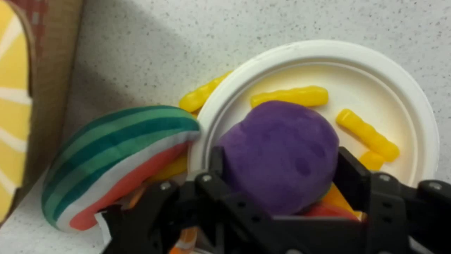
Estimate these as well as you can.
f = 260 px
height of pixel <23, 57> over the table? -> 115 millimeters
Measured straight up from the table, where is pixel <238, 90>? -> 20 millimeters
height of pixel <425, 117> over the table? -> 16 millimeters
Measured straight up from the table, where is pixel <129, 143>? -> 60 millimeters
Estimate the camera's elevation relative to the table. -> 192 millimeters
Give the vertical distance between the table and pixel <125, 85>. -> 0 millimeters
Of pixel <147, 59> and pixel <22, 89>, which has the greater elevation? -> pixel <22, 89>
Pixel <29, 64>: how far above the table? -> 116 millimeters
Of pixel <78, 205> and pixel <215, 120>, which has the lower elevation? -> pixel <215, 120>
